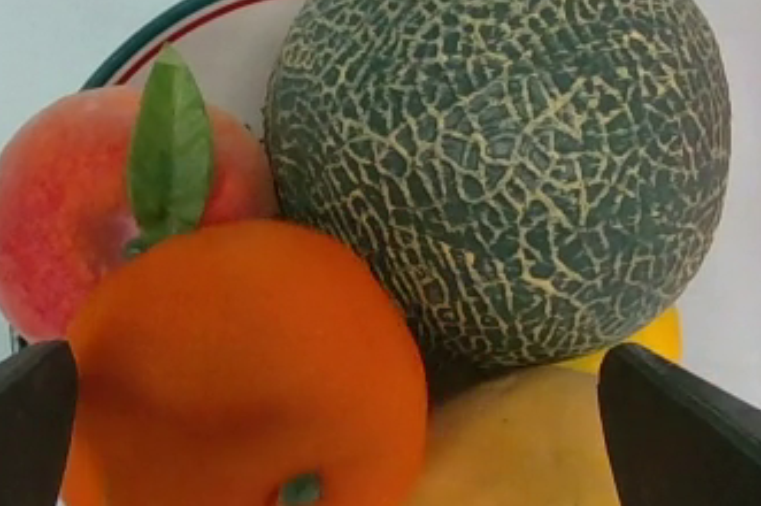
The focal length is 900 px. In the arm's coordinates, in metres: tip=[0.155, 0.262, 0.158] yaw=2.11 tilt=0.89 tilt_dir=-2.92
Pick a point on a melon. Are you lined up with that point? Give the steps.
Melon: at (500, 109)
Where the gripper would land if lowered straight down: (320, 352)
Offset right in the image ≈ 0.043 m
Offset up in the image ≈ 0.044 m
Image right, in the arm's axes = (cos(yaw), sin(yaw)) = (cos(2.11), sin(2.11)) = (-0.513, 0.858)
Image up, in the arm's axes = (-sin(yaw), cos(yaw)) = (-0.858, -0.513)
Move = offset right × image right + offset up × image up = 0.043 × (-0.513, 0.858) + 0.044 × (-0.858, -0.513) = (-0.060, 0.014) m
Goal = tip + move = (0.155, 0.262) + (-0.060, 0.014) = (0.095, 0.276) m
Length of the move = √((-0.060)² + 0.014²) = 0.062 m
Lined up (within 0.02 m)? 0.062 ≥ 0.02, so no
